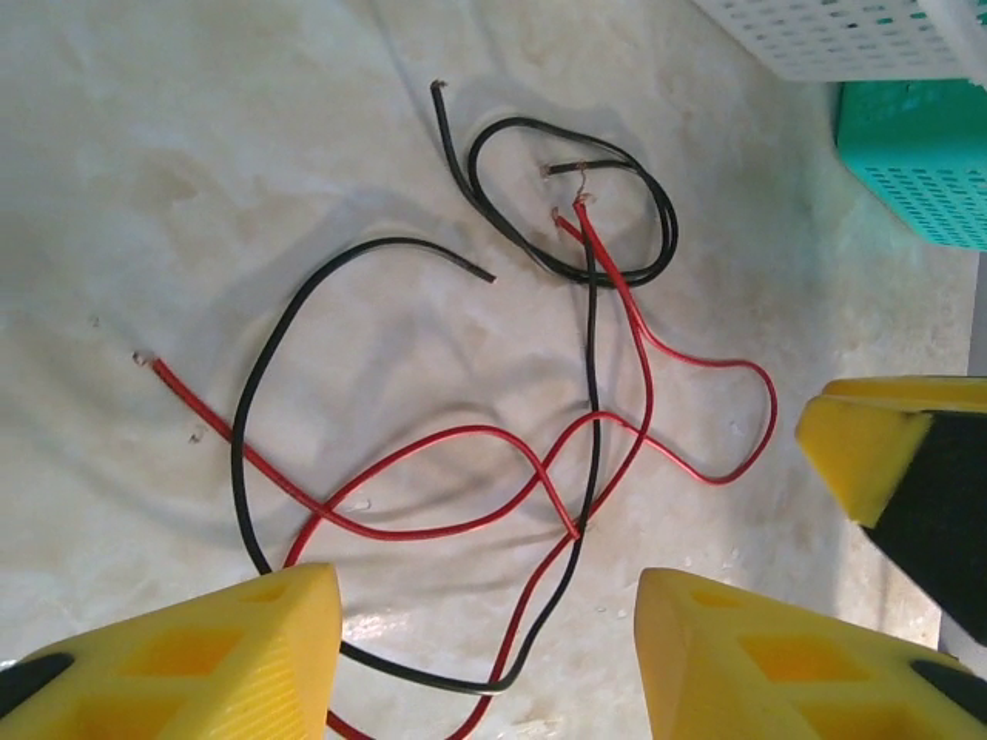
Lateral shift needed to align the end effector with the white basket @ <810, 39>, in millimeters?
right 150 millimeters

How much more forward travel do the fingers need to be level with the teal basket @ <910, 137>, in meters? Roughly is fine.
0.31 meters

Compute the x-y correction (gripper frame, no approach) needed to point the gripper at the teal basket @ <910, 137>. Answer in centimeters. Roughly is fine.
right 25 centimeters, up 4 centimeters

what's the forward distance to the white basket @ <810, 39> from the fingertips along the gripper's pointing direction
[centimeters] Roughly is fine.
25 centimeters

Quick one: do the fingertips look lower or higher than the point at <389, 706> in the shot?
higher

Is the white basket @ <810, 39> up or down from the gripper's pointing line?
up

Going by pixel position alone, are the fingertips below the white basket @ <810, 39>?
yes

